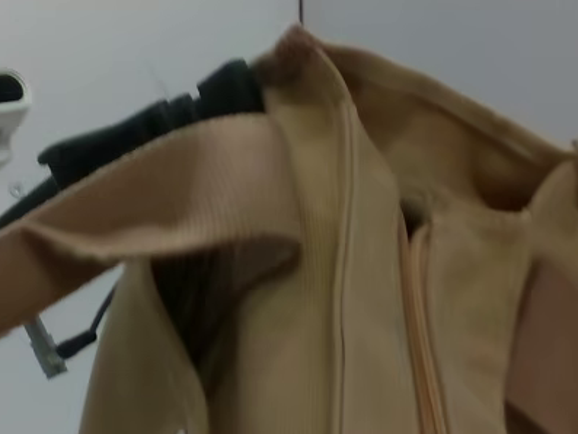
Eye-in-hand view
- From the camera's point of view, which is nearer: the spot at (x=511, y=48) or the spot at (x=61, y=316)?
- the spot at (x=511, y=48)
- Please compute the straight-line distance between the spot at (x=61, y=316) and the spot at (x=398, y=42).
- 42.5 cm
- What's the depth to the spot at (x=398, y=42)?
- 86.7 cm
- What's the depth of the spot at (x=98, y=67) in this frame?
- 89.0 cm
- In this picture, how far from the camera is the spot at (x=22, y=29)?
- 85.4 cm
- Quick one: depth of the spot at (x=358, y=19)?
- 91.8 cm
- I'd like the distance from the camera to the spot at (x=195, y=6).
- 94.4 cm
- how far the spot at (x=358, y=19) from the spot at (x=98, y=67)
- 26.8 cm
